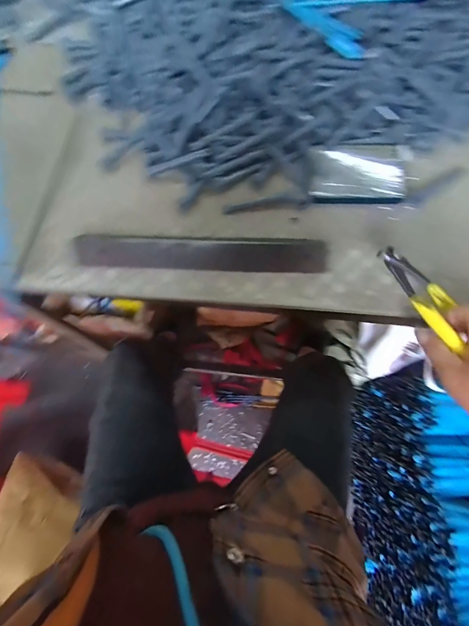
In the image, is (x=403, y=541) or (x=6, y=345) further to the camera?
(x=6, y=345)

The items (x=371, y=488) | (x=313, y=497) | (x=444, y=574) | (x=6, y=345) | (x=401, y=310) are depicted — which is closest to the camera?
(x=401, y=310)

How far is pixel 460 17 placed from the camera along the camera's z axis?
0.447 m

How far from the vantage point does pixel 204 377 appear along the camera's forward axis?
41.06 inches

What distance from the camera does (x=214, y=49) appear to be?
0.439 metres

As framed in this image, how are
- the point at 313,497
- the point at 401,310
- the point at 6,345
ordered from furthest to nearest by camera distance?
the point at 6,345 > the point at 313,497 > the point at 401,310

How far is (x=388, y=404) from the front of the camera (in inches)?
31.42

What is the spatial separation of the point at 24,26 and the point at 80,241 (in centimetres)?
50.4

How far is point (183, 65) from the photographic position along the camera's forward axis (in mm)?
432

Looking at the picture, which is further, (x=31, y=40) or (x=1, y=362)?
(x=1, y=362)

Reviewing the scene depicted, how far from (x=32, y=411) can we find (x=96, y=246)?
938 mm

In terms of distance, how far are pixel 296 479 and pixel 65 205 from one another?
50.1 centimetres

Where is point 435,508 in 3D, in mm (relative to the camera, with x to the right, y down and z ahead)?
(388, 376, 590)

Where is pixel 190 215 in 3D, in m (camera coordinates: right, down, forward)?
(-0.060, -0.135, 0.423)

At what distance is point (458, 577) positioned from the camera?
53.8 cm

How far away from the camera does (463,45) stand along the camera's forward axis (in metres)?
0.448

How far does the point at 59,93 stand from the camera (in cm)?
51.0

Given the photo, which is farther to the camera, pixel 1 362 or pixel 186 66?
pixel 1 362

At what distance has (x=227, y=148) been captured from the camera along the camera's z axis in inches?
16.45

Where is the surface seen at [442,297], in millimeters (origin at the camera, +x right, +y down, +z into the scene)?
(212, -16, 312)

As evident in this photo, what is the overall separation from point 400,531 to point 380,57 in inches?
35.32

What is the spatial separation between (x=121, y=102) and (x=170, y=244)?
0.286m

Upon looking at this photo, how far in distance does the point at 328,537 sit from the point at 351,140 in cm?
54.4
